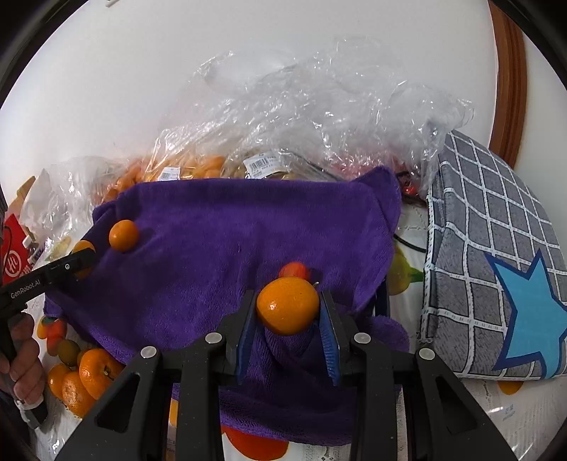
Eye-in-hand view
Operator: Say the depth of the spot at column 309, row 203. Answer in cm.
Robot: 22.3cm
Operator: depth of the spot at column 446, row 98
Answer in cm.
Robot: 18.4cm
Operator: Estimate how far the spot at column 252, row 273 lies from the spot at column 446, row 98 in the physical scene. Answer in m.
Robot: 0.323m
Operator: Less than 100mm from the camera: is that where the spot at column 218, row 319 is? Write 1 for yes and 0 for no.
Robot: 0
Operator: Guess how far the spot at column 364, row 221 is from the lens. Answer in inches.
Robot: 7.5in
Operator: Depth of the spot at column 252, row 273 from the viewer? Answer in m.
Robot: 0.175m
